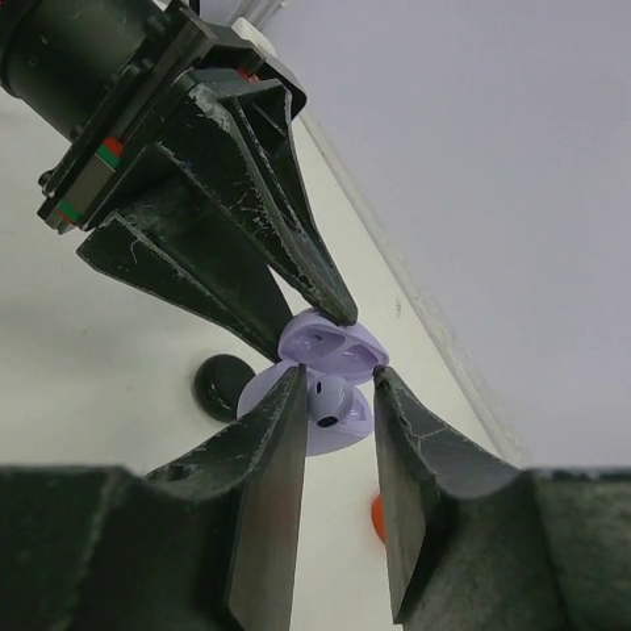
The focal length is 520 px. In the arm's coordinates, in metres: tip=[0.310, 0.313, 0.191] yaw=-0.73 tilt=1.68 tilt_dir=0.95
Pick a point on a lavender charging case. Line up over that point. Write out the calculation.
Lavender charging case: pixel (349, 354)
Spot straight below the gripper: (68, 560)
Error right in the image ≈ 0.010 m
Error up in the image ≈ 0.019 m
Image right, in the arm's axes = (cos(yaw), sin(yaw)) = (cos(-0.73), sin(-0.73)) = (0.745, -0.667)
Image up, in the arm's axes = (-sin(yaw), cos(yaw)) = (0.667, 0.745)
Move = error right · image right + error up · image up = 0.010 · (0.745, -0.667) + 0.019 · (0.667, 0.745) = (0.020, 0.007) m
Goal = tip + move = (0.310, 0.313) + (0.020, 0.007) = (0.330, 0.320) m
Length of the move = √(0.020² + 0.007²) = 0.021 m
Lined up before moving (within 0.02 m)? 0.021 ≥ 0.02, so no
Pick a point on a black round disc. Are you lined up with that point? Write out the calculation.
Black round disc: pixel (220, 381)
Spot straight below the gripper: (68, 560)
Error right in the image ≈ 0.044 m
Error up in the image ≈ 0.123 m
Image right, in the arm's axes = (cos(yaw), sin(yaw)) = (cos(-0.73), sin(-0.73)) = (0.745, -0.667)
Image up, in the arm's axes = (-sin(yaw), cos(yaw)) = (0.667, 0.745)
Move = error right · image right + error up · image up = 0.044 · (0.745, -0.667) + 0.123 · (0.667, 0.745) = (0.115, 0.062) m
Goal = tip + move = (0.310, 0.313) + (0.115, 0.062) = (0.425, 0.375) m
Length of the move = √(0.115² + 0.062²) = 0.131 m
Lined up (within 0.02 m)? 0.131 ≥ 0.02, so no
